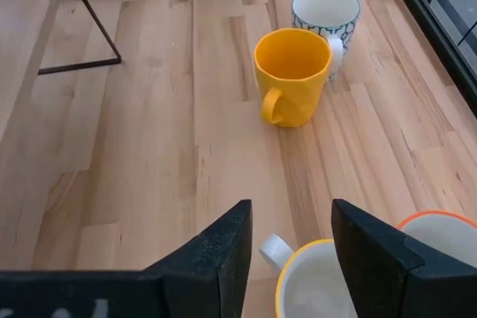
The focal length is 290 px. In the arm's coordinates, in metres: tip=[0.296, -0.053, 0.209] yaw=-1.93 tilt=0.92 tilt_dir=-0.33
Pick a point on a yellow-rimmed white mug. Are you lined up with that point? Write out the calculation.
Yellow-rimmed white mug: pixel (319, 283)
Spot straight below the gripper: (291, 269)
Offset right in the image ≈ 0.025 m
Offset up in the image ≈ -0.002 m
Image right, in the arm's axes = (cos(yaw), sin(yaw)) = (cos(-1.93), sin(-1.93)) = (-0.352, -0.936)
Image up, in the arm's axes = (-sin(yaw), cos(yaw)) = (0.936, -0.352)
Move = offset right * image right + offset up * image up = 0.025 * (-0.352, -0.936) + (-0.002) * (0.936, -0.352) = (-0.011, -0.023) m
New position = tip + move = (0.296, -0.053) + (-0.011, -0.023) = (0.285, -0.076) m
Distance to move = sqrt((-0.011)^2 + (-0.023)^2) = 0.025 m
Lined up (within 0.02 m)? 0.025 >= 0.02, so no
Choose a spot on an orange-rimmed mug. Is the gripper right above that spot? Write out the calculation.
Orange-rimmed mug: pixel (442, 243)
Spot straight below the gripper: (291, 269)
Offset right in the image ≈ 0.125 m
Offset up in the image ≈ 0.023 m
Image right, in the arm's axes = (cos(yaw), sin(yaw)) = (cos(-1.93), sin(-1.93)) = (-0.352, -0.936)
Image up, in the arm's axes = (-sin(yaw), cos(yaw)) = (0.936, -0.352)
Move = offset right * image right + offset up * image up = 0.125 * (-0.352, -0.936) + 0.023 * (0.936, -0.352) = (-0.022, -0.125) m
New position = tip + move = (0.296, -0.053) + (-0.022, -0.125) = (0.274, -0.178) m
Distance to move = sqrt((-0.022)^2 + (-0.125)^2) = 0.127 m
Lined up (within 0.02 m)? 0.127 >= 0.02, so no
